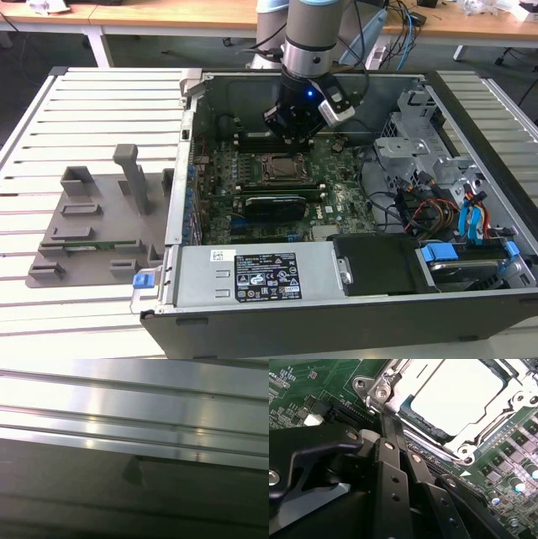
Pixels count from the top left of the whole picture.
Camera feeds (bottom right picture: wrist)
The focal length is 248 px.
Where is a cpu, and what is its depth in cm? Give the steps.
Pixel: (455, 392)
Edges: (433, 425), (482, 364)
Size in pixels = √((482 - 433)² + (425 - 364)²) = 78 px
True size ≈ 4.4 cm
Depth = focal length × true size / size in pixels = 248 × 4.4 / 78 = 14.0 cm
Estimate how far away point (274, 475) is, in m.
0.072
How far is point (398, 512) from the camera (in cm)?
7.6
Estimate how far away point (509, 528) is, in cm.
21.9
